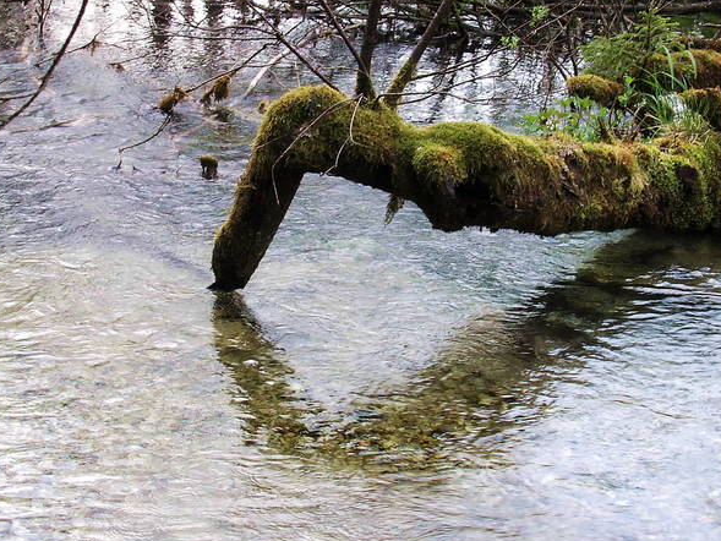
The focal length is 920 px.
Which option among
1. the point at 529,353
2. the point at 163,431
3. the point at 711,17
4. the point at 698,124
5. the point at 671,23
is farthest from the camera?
the point at 711,17

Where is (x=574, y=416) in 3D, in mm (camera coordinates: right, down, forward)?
(1082, 738, 4691)

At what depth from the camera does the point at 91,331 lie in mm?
5289

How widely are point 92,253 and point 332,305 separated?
69.4 inches

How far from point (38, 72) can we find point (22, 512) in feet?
24.0

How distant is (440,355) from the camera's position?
17.4ft

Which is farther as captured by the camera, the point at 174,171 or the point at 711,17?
the point at 711,17

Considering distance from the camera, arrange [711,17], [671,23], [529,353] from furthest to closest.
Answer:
[711,17] → [671,23] → [529,353]

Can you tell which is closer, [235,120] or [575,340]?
[575,340]

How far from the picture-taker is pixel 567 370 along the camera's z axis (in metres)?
5.16

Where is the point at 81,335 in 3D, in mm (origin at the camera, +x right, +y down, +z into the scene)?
(-1577, 369, 5228)

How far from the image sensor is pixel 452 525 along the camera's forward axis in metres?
3.89

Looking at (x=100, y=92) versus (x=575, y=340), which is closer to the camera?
(x=575, y=340)

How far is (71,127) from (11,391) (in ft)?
15.4

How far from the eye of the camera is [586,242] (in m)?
6.89

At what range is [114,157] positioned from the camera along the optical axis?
811 cm

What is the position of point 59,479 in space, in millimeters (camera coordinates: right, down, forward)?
(-1301, 901, 4019)

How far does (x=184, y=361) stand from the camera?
507 centimetres

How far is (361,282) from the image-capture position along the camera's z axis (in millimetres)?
6147

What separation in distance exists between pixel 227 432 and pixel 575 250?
10.9ft

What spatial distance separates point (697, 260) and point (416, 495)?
11.1ft

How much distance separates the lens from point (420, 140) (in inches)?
206

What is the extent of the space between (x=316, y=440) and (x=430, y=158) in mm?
1656
